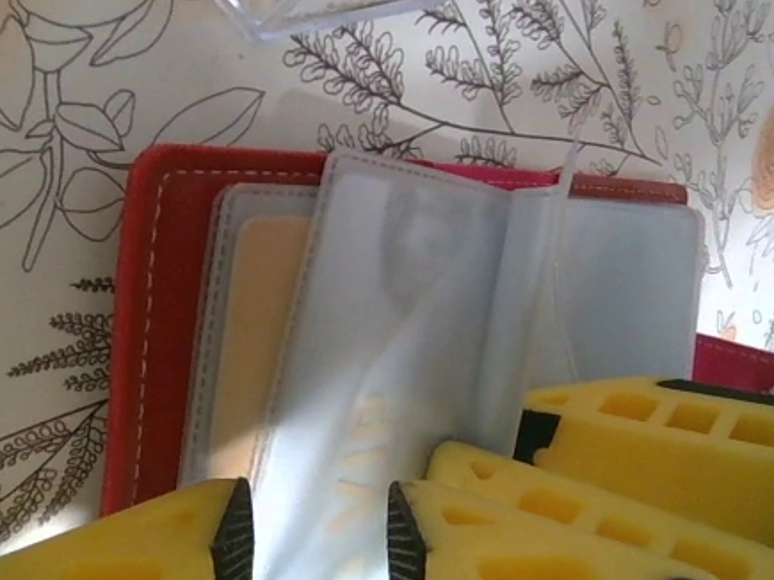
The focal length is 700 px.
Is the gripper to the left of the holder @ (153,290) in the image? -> No
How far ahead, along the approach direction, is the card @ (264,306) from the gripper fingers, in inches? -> 0.8 inches
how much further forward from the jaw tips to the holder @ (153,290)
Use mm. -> 11 millimetres
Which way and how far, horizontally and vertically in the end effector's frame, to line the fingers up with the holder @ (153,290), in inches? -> 0.9 inches left, then 1.1 inches up
